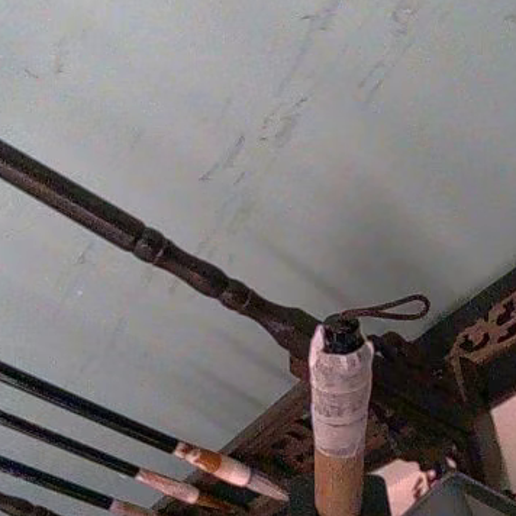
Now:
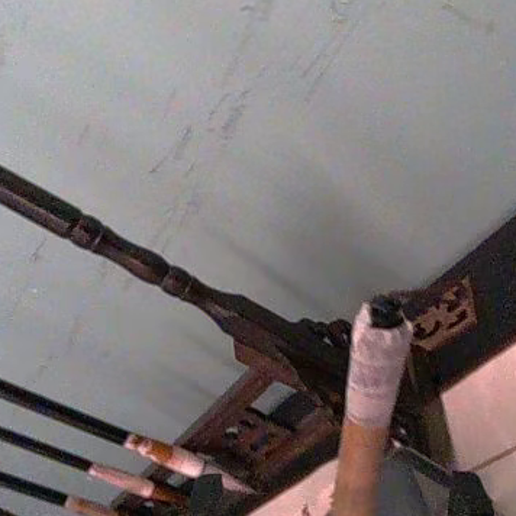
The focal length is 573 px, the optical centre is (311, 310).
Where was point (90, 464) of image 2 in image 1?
[137, 470]
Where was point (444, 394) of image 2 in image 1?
[494, 410]
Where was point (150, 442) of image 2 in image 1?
[198, 451]
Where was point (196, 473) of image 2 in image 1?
[243, 482]
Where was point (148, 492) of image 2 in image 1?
[193, 498]
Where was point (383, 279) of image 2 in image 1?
[429, 288]
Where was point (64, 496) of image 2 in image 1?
[109, 499]
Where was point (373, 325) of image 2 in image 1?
moved
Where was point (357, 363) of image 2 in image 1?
moved
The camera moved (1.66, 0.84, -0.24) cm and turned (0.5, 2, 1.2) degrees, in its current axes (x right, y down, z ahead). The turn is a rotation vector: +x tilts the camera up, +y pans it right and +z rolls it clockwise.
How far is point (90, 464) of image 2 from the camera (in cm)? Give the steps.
In image 1: (137, 470)
Lens distortion: small
Corrected for the turn = (137, 470) rotated by (-0.5, -2, -1.2) degrees = (118, 481)
Shift in x = 118 - 90 = 28 px
Pixels from centre = 118 - 311 = -193 px
Depth = (focal length × move right - pixels from centre × move ahead) / shift = (573 × 1.66 - (-193) × (-0.24)) / 28 = (951.18 - 46.32) / 28 = 904.86 / 28 = 32.3 cm
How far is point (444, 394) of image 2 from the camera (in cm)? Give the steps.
In image 1: (494, 410)
Lens distortion: small
Corrected for the turn = (494, 410) rotated by (-0.5, -2, -1.2) degrees = (475, 410)
Shift in x = 475 - 444 = 31 px
Pixels from centre = 475 - 311 = 164 px
Depth = (focal length × move right - pixels from centre × move ahead) / shift = (573 × 1.66 - 164 × (-0.24)) / 31 = (951.18 - (-39.36)) / 31 = 990.54 / 31 = 32.0 cm
